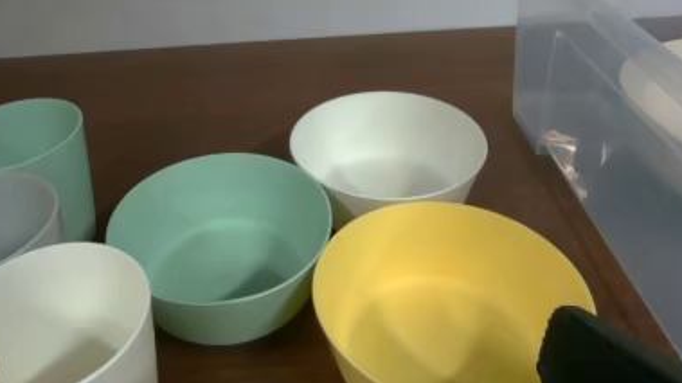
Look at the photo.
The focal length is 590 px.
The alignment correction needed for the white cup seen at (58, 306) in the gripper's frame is 3.6 inches left and 4.2 inches down.
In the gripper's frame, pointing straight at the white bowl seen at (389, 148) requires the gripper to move down.
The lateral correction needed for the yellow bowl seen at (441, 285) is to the right.
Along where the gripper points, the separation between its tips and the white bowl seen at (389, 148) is 11.8 inches.
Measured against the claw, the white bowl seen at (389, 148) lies right.
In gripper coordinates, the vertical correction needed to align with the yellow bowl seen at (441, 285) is 5.5 inches down.
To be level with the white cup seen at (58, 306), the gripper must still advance 4.9 inches.
